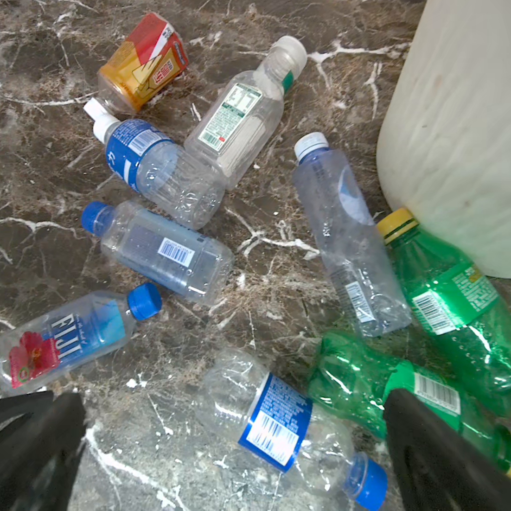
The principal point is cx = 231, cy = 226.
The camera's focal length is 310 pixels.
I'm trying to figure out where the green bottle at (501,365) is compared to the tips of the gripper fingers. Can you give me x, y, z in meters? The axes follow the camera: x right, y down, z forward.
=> (0.195, 0.041, 0.132)
